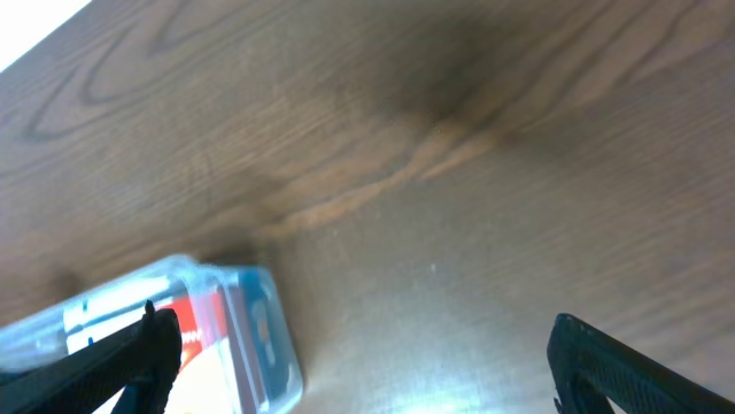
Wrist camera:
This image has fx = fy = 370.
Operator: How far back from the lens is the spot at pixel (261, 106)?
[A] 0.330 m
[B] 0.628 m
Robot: A
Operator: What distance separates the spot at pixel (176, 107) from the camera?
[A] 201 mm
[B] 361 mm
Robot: B
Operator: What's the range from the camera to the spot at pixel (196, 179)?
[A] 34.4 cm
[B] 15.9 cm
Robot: A
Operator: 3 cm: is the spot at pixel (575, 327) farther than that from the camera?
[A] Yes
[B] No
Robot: A
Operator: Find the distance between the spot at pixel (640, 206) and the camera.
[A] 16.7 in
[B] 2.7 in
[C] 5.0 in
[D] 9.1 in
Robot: D
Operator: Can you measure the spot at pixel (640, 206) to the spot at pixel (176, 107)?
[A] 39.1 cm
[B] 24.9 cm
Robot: A
